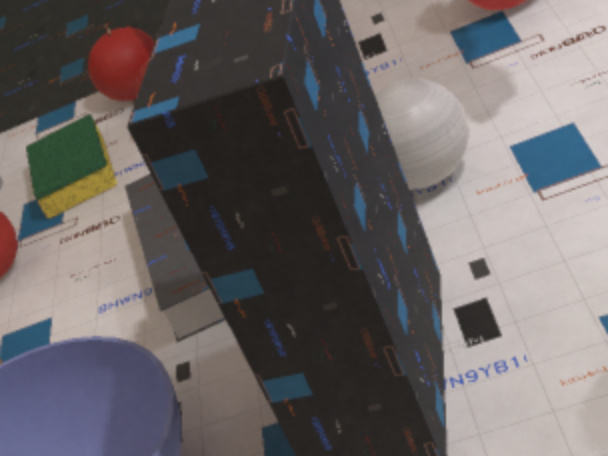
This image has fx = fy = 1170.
What depth does the camera see the spot at (277, 161) at in cm?
Answer: About 45.6 cm.
What depth does the camera see the ball located at (425, 129) at in cm?
Answer: About 70.7 cm.
What depth does the camera see the spot at (69, 323) at in cm?
Answer: About 77.1 cm.
What depth does the camera see the spot at (595, 379) at in cm?
Answer: About 57.2 cm.
What depth does the camera see the spot at (121, 439) at in cm?
Answer: About 63.4 cm.
What depth does the camera see the spot at (453, 163) at in cm?
Answer: About 72.4 cm.
Which is closer to where the photo was taken from, the spot at (65, 87) or the spot at (285, 131)?
Answer: The spot at (285, 131).
